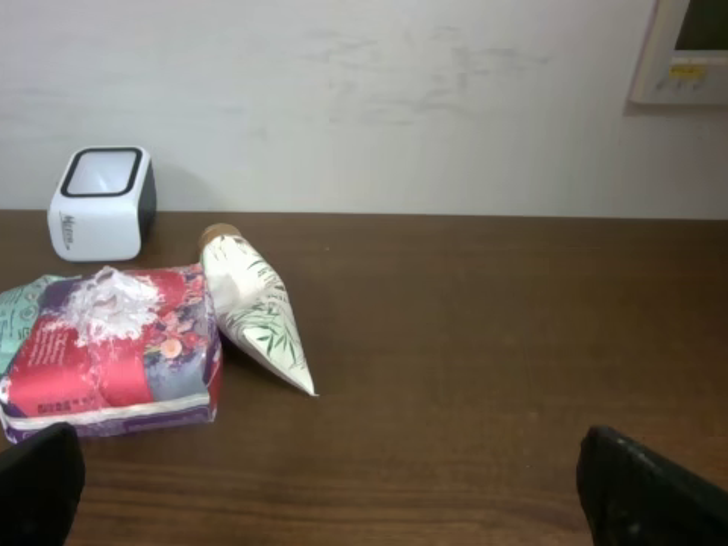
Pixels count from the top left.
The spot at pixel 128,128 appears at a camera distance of 22.3 inches.
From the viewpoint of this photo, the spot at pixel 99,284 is 13.1 inches away.
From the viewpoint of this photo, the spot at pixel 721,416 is 13.8 inches away.
